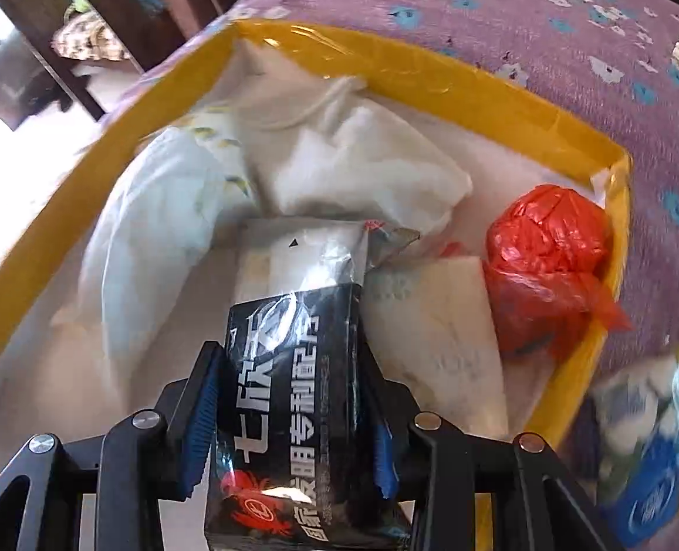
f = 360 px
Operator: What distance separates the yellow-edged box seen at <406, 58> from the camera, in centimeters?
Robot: approximately 14.7 cm
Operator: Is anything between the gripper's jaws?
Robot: Yes, a packet.
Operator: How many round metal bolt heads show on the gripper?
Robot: Four round metal bolt heads show.
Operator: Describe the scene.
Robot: A black gripper is at a black packet with white Chinese writing, over an open box with yellow edges. The box also holds white bags, a pale block and a red plastic bundle. It rests on a purple flower-patterned cloth.
